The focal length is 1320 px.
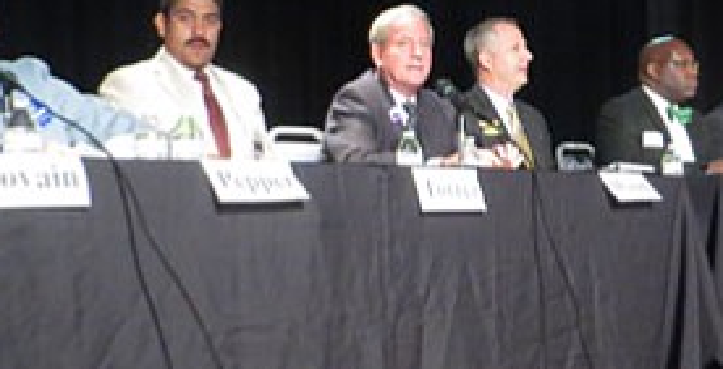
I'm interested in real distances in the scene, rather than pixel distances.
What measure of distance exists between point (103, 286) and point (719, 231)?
1.51m

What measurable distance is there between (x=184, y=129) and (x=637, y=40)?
4899mm

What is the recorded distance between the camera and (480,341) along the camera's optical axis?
2.22 meters

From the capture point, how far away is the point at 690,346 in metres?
2.61

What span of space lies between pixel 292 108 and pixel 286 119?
53 millimetres

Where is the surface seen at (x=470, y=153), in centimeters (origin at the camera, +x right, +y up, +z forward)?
(23, 7, 273)

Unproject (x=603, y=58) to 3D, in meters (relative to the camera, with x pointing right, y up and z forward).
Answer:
(1.30, 0.68, 7.01)

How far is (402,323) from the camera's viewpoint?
82.6 inches

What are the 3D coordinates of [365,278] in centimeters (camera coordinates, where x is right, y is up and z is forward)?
(1, -15, 206)

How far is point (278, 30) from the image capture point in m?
5.91

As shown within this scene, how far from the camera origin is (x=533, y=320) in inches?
91.4

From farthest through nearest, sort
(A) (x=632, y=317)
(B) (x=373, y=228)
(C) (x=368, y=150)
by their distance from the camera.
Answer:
1. (C) (x=368, y=150)
2. (A) (x=632, y=317)
3. (B) (x=373, y=228)

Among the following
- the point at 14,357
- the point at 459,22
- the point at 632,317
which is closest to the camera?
the point at 14,357

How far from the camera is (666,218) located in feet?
8.62

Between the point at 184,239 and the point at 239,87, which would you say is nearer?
the point at 184,239

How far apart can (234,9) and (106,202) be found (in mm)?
4014

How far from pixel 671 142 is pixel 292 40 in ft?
8.09

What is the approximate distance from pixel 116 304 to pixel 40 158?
8.4 inches

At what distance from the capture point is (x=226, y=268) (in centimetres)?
188

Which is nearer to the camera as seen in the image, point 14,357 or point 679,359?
point 14,357

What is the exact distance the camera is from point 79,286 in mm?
1734

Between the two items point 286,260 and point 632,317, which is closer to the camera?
point 286,260

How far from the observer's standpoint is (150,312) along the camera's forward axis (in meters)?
1.79
